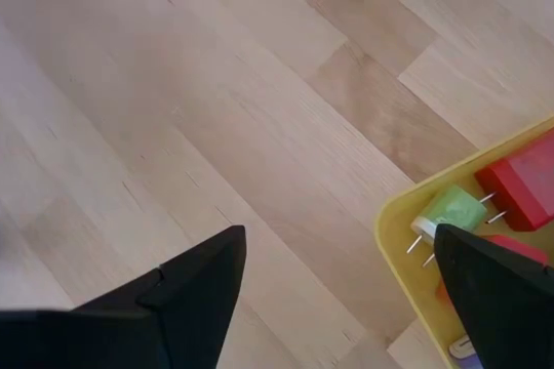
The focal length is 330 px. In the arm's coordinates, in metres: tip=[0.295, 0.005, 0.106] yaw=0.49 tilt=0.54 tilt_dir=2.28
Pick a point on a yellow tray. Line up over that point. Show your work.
Yellow tray: at (397, 241)
Where the gripper would land: (353, 241)
Offset right in the image ~ 0.029 m
Offset up in the image ~ 0.001 m
Image right, in the arm's axes = (cos(yaw), sin(yaw)) = (cos(0.49), sin(0.49)) = (0.882, 0.471)
Image up, in the arm's axes = (-sin(yaw), cos(yaw)) = (-0.471, 0.882)
Move = offset right * image right + offset up * image up = 0.029 * (0.882, 0.471) + 0.001 * (-0.471, 0.882) = (0.025, 0.015) m
Goal = tip + move = (0.295, 0.005) + (0.025, 0.015) = (0.320, 0.020) m
Distance to move = sqrt(0.025**2 + 0.015**2) = 0.029 m
Lined up already (within 0.02 m)? 0.029 >= 0.02, so no
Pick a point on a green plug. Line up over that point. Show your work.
Green plug: at (448, 214)
Where the gripper would land: (353, 241)
Offset right in the image ~ 0.056 m
Offset up in the image ~ 0.016 m
Image right, in the arm's axes = (cos(yaw), sin(yaw)) = (cos(0.49), sin(0.49)) = (0.882, 0.471)
Image up, in the arm's axes = (-sin(yaw), cos(yaw)) = (-0.471, 0.882)
Move = offset right * image right + offset up * image up = 0.056 * (0.882, 0.471) + 0.016 * (-0.471, 0.882) = (0.042, 0.040) m
Goal = tip + move = (0.295, 0.005) + (0.042, 0.040) = (0.337, 0.045) m
Distance to move = sqrt(0.042**2 + 0.040**2) = 0.058 m
Lined up already (within 0.02 m)? 0.058 >= 0.02, so no
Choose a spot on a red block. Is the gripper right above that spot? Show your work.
Red block: at (546, 174)
Where the gripper would land: (353, 241)
Offset right in the image ~ 0.112 m
Offset up in the image ~ 0.039 m
Image right, in the arm's axes = (cos(yaw), sin(yaw)) = (cos(0.49), sin(0.49)) = (0.882, 0.471)
Image up, in the arm's axes = (-sin(yaw), cos(yaw)) = (-0.471, 0.882)
Move = offset right * image right + offset up * image up = 0.112 * (0.882, 0.471) + 0.039 * (-0.471, 0.882) = (0.080, 0.087) m
Goal = tip + move = (0.295, 0.005) + (0.080, 0.087) = (0.375, 0.092) m
Distance to move = sqrt(0.080**2 + 0.087**2) = 0.118 m
Lined up (within 0.02 m)? 0.118 >= 0.02, so no
